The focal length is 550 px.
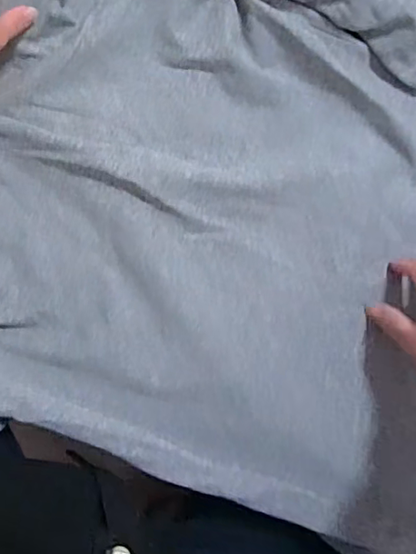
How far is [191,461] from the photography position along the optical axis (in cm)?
50.1

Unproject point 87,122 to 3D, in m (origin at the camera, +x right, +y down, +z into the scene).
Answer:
(-0.109, -0.140, 0.468)

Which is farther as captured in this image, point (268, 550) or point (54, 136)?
point (268, 550)

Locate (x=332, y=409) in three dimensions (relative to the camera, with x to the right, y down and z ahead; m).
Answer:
(0.097, 0.106, 0.512)

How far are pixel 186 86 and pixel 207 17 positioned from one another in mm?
64

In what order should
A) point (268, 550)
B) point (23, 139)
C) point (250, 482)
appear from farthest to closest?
1. point (268, 550)
2. point (250, 482)
3. point (23, 139)

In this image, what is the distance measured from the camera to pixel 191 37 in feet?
1.58

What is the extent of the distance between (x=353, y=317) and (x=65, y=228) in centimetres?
26.2

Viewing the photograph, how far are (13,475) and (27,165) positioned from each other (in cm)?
28.4

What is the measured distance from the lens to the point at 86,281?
1.557 feet

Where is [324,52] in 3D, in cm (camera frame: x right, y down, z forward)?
(10.1, -20.6, 50.6)

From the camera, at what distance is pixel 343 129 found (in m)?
0.54

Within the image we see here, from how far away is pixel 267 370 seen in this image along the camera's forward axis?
49.7 centimetres

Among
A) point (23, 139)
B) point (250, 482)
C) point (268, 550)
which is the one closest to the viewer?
point (23, 139)

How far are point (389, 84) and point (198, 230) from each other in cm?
23.5

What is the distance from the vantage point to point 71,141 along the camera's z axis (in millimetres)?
440

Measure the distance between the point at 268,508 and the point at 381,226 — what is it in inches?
10.40

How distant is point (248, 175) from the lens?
499 millimetres

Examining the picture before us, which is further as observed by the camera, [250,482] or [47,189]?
[250,482]

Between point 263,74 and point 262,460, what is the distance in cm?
33.7

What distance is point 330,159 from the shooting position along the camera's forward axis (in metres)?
0.53

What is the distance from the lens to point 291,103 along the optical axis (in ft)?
1.71
